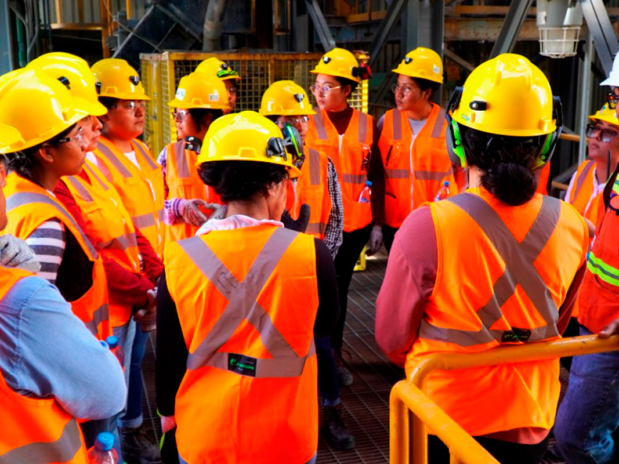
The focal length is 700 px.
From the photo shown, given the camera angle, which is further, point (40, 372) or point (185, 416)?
point (185, 416)

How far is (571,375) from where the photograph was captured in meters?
2.83

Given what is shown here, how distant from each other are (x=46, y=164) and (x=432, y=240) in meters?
1.44

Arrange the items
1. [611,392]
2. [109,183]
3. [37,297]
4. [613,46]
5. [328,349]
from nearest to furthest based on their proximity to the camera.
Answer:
1. [37,297]
2. [611,392]
3. [109,183]
4. [328,349]
5. [613,46]

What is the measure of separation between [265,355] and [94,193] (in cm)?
131

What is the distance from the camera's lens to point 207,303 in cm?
215

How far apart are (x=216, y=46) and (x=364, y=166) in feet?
11.4

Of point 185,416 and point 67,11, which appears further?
point 67,11

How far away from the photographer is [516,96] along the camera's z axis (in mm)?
2209

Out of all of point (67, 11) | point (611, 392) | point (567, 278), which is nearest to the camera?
point (567, 278)

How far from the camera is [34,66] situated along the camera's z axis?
2994mm

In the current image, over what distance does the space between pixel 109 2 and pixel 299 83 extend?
855cm

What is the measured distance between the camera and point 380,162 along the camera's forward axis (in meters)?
5.15

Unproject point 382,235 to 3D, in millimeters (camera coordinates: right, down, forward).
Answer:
(534, 28, 5187)

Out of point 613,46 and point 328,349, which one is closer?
point 328,349

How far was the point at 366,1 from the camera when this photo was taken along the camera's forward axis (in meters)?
12.0

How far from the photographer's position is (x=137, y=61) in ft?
28.9

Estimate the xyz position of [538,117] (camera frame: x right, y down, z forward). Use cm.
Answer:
(72, -36, 222)

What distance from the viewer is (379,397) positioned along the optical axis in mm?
4593

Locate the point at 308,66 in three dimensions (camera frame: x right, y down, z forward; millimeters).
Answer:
(-6, -1557, 6597)

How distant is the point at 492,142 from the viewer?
7.23 feet

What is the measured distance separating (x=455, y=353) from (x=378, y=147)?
10.7 ft

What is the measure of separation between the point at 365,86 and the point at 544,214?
4.68m
